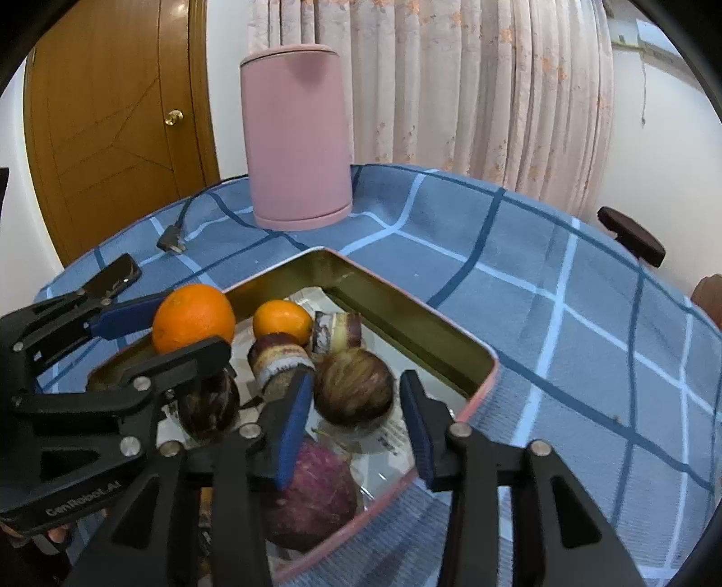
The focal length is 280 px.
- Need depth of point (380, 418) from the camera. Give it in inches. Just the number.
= 4.4
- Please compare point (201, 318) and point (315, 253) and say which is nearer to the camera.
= point (201, 318)
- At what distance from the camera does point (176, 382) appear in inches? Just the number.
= 3.5
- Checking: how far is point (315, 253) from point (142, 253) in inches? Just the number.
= 10.8
